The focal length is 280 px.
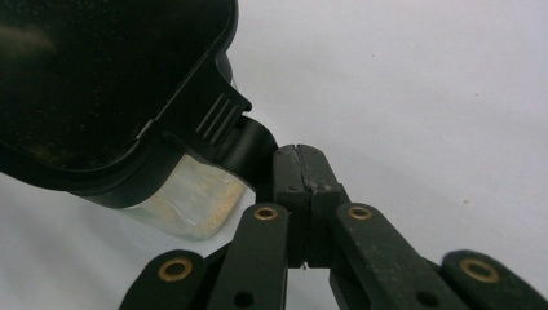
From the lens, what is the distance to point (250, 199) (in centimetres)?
15.6

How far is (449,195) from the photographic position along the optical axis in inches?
5.49

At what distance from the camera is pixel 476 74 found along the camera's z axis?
0.169 meters

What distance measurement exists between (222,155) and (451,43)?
0.597ft

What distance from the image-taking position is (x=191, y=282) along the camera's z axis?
51mm

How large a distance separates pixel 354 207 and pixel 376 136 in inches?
3.94

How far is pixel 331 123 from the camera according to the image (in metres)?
0.171

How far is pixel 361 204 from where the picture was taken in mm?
73

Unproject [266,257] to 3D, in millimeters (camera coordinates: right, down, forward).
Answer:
(-1, 20, 55)

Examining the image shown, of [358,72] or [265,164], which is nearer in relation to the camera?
[265,164]

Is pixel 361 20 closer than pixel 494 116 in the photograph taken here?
No

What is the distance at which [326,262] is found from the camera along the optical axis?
7.9 centimetres

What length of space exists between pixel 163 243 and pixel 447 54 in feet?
0.683

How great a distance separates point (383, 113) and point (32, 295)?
0.224 m

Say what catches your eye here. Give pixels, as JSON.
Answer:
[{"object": "lid", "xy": [97, 78]}, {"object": "jar", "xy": [188, 199]}]

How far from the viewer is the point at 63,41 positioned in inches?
2.56

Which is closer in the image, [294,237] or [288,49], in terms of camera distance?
[294,237]

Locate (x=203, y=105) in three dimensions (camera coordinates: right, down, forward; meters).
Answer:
(-0.019, -0.013, 0.075)
